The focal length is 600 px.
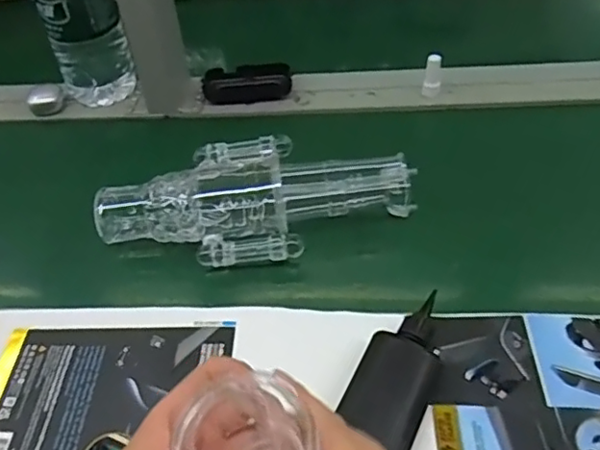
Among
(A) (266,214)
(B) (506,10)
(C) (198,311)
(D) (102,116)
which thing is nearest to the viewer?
(C) (198,311)

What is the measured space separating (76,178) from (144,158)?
0.304ft

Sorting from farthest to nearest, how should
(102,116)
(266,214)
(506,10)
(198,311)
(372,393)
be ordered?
(506,10) > (102,116) > (266,214) > (198,311) > (372,393)

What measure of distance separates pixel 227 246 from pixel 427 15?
61.4 centimetres

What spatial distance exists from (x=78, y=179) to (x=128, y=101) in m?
0.12

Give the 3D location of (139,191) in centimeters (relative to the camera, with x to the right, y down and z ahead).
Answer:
(-15.0, -3.1, 54.9)

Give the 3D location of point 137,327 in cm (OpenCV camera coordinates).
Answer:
(-13.8, 8.7, 50.1)

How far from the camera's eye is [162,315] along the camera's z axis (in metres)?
0.51

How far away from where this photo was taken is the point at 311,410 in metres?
0.31

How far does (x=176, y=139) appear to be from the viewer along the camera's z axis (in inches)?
30.64

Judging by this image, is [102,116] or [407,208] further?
[102,116]

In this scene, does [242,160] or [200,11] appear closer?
[242,160]

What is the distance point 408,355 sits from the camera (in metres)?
0.46

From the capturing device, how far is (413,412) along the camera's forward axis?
1.418 feet

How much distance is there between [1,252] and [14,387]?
13.50 inches

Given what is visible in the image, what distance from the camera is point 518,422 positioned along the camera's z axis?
1.422 ft

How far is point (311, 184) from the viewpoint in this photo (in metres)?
0.58

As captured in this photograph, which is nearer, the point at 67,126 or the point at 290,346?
the point at 290,346

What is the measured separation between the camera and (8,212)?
75.1cm

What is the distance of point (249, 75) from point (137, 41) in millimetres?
157

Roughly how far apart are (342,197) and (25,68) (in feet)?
3.46

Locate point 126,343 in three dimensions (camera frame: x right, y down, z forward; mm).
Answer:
(-145, 99, 491)

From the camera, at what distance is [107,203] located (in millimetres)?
552
